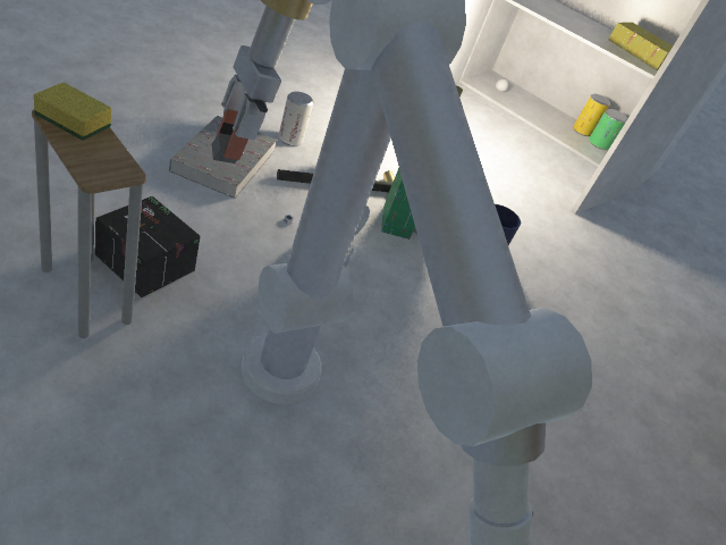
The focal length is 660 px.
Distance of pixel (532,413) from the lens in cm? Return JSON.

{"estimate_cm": 55.7}

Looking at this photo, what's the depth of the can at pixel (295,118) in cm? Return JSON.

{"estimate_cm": 162.6}

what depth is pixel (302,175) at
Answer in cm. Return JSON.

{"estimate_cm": 155.5}

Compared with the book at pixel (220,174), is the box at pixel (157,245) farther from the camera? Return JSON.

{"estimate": false}

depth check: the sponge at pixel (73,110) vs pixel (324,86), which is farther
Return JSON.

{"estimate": "pixel (324,86)"}

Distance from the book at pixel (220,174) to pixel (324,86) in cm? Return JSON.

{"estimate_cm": 65.3}

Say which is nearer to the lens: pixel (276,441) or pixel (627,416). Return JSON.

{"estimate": "pixel (276,441)"}

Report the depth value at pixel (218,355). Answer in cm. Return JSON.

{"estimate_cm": 112.6}

